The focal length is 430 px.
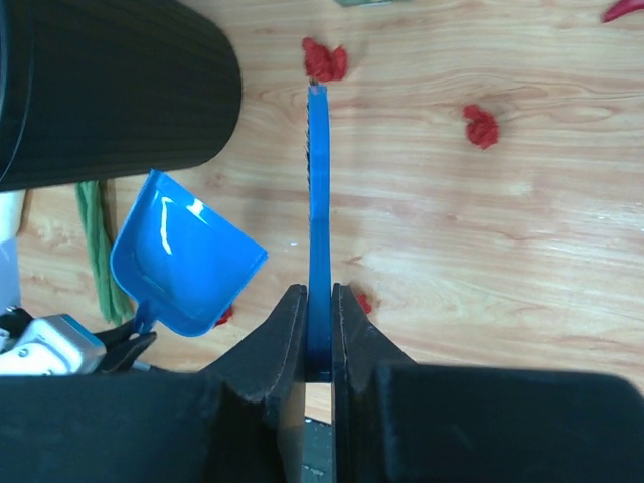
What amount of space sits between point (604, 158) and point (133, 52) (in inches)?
15.48

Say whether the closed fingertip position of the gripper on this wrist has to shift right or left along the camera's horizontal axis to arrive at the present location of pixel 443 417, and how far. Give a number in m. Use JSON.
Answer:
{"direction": "right", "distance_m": 0.016}

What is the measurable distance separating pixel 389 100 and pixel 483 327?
0.794ft

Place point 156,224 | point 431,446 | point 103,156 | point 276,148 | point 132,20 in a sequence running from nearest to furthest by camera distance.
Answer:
point 431,446
point 132,20
point 103,156
point 156,224
point 276,148

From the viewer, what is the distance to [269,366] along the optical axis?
78 mm

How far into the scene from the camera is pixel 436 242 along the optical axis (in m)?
0.43

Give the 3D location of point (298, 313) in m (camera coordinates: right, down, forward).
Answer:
(-0.006, 0.019, 0.112)

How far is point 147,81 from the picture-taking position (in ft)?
1.15

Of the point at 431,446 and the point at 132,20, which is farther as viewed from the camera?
the point at 132,20

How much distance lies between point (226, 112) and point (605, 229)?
38.6 cm

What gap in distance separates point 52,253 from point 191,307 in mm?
415

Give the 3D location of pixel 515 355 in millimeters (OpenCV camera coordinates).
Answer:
(187, 110, 416)

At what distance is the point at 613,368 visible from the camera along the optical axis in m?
0.38

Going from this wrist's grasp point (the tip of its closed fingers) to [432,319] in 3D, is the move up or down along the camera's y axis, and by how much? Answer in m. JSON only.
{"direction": "down", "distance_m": 0.063}

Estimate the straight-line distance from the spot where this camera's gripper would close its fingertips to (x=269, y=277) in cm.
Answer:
37.3

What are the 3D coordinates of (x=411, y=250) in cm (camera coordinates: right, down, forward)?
(9.1, 0.9, 44.1)

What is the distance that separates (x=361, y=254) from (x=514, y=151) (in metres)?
0.18

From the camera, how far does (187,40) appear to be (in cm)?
39.8

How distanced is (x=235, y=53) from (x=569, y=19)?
1.085 feet

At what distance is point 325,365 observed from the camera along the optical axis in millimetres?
78

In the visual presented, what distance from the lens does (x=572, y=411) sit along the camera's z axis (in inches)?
1.24

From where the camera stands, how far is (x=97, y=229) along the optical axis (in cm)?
58.5

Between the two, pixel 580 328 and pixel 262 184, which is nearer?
pixel 580 328

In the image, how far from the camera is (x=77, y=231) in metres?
0.64

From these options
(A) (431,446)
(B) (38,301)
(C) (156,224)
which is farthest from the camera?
(B) (38,301)

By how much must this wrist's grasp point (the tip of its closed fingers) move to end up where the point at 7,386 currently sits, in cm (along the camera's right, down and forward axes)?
(-1.7, -0.6, -11.6)
